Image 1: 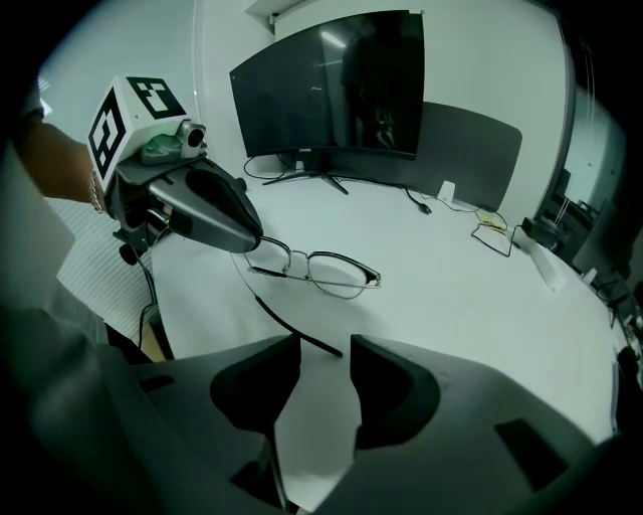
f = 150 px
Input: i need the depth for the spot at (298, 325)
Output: 13.7 centimeters, roughly.
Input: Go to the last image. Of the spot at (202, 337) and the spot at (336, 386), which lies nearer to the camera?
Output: Looks like the spot at (336, 386).
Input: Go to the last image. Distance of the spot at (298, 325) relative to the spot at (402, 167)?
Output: Looks like 49.7 centimeters.
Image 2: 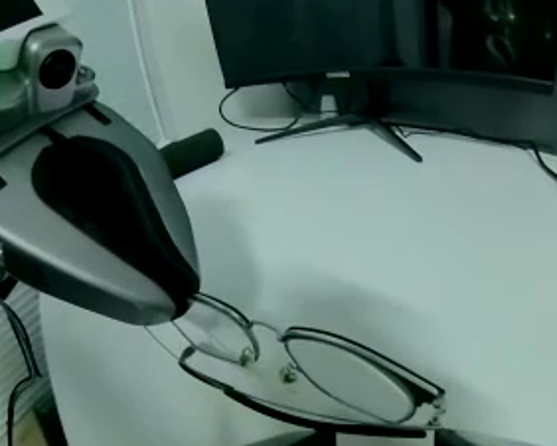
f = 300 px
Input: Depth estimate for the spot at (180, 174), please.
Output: Around 51.9 centimeters.
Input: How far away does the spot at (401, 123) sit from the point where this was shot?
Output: Roughly 54.4 centimeters.
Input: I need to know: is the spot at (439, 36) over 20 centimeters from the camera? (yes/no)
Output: yes
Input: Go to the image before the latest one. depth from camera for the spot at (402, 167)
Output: Roughly 39.0 centimeters.
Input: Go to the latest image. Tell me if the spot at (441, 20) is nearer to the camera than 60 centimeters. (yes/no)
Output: yes
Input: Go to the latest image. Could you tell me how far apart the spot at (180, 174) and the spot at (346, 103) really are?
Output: Close to 34.9 centimeters.
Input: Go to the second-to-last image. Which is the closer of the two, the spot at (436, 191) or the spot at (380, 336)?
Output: The nearer one is the spot at (380, 336).
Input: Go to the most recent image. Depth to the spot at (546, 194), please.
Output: The depth is 24.9 centimeters.
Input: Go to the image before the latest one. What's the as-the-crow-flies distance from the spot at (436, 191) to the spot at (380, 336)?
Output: It's about 46.5 centimeters.
